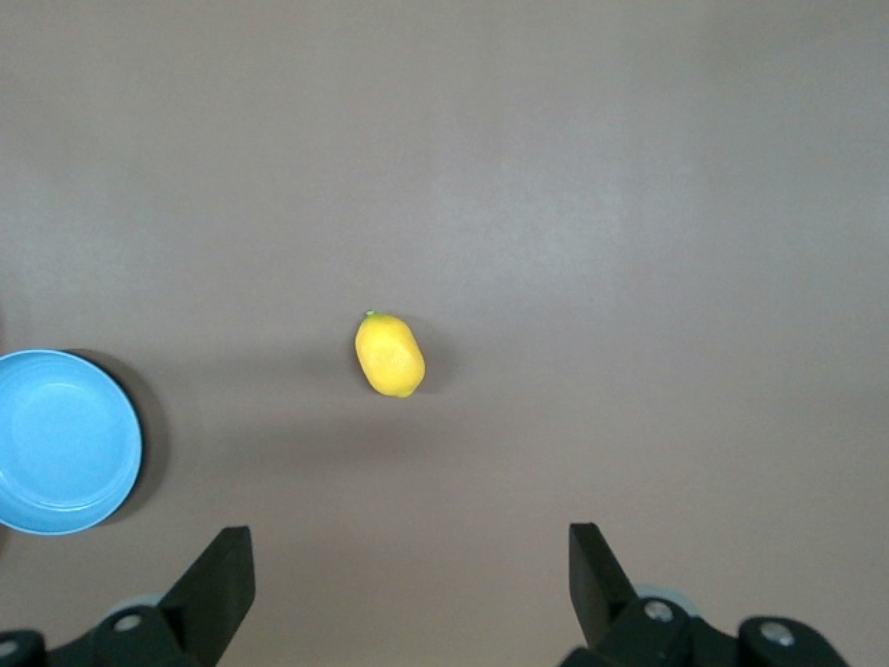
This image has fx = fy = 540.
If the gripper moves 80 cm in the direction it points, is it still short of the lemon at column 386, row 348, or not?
nope
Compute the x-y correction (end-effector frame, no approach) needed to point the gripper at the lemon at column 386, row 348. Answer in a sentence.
Slide 4.4 cm left and 0.8 cm up.
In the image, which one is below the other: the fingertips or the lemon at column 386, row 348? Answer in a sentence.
The fingertips appear below the lemon at column 386, row 348 in the image.
